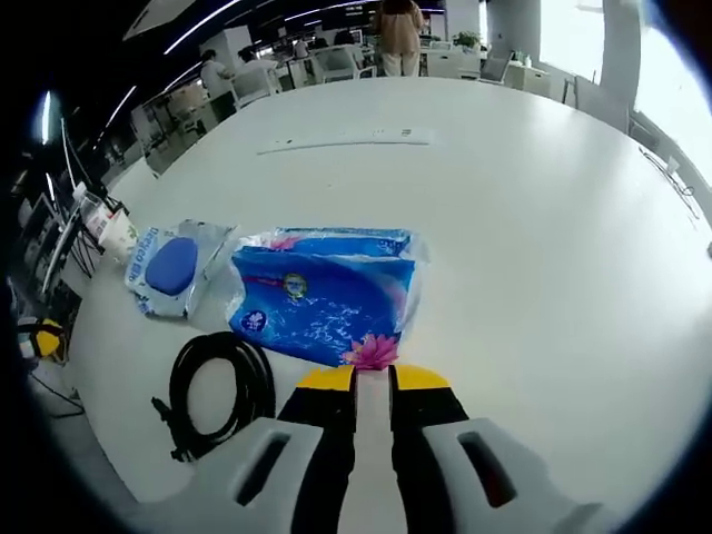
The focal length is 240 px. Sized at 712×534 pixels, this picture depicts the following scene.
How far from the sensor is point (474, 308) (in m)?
0.151

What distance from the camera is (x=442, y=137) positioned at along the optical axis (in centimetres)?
30.8

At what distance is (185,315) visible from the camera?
16.4 centimetres

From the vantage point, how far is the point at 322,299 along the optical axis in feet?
0.506

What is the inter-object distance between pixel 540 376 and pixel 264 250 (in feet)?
0.702

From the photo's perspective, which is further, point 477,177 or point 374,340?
point 477,177

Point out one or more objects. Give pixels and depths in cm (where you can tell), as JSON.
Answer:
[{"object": "black cable", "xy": [220, 388]}, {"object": "blue tissue pack", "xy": [324, 298], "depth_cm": 15.4}]

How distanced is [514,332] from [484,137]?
0.308 m

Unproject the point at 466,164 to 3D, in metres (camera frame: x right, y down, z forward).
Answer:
(0.125, -0.120, 0.258)

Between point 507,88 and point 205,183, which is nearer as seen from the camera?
point 205,183

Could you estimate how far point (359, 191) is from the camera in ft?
0.796

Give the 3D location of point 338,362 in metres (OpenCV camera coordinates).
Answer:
(-0.017, 0.064, 0.136)

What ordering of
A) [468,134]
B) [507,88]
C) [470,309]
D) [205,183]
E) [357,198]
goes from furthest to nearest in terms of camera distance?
1. [507,88]
2. [205,183]
3. [468,134]
4. [357,198]
5. [470,309]

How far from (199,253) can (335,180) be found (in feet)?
0.581

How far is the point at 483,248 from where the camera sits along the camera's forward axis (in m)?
0.180

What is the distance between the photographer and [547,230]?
18.1 cm

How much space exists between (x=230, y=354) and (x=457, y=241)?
0.663 ft

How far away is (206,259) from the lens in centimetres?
20.5
